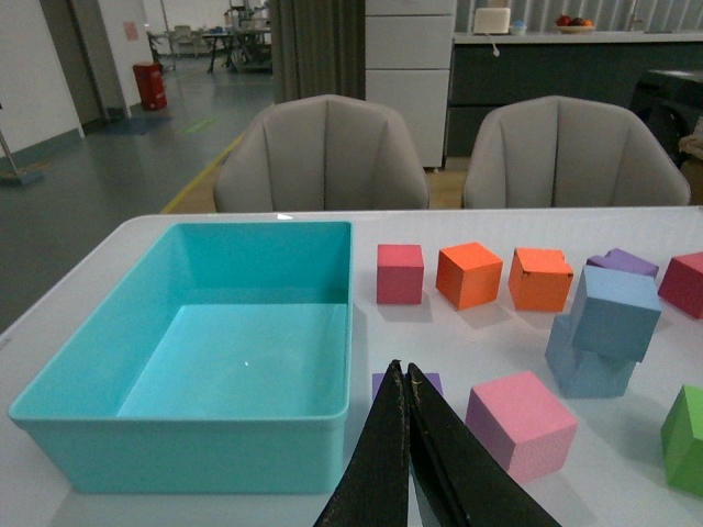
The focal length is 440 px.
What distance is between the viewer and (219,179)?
3.150 feet

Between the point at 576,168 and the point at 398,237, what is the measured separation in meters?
0.576

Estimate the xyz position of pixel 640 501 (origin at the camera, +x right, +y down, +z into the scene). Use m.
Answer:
(0.230, 0.184, 0.344)

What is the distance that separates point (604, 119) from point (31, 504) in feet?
4.030

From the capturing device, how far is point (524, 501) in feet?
0.203

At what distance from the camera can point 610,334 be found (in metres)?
0.386

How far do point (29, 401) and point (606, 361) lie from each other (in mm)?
478

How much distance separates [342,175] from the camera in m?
1.045

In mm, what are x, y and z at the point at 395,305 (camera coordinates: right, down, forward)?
(59, 47, 578)

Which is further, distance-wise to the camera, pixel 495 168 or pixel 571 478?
pixel 495 168

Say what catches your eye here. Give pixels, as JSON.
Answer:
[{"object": "turquoise tub", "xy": [176, 434]}]

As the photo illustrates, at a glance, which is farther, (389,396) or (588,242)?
(588,242)

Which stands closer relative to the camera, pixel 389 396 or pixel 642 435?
pixel 389 396

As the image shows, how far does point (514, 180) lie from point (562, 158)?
139 mm

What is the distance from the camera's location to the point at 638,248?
2.341ft

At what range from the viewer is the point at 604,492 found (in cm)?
35.1

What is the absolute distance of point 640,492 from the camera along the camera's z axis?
35.1 cm

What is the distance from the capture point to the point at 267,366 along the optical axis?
1.577 feet
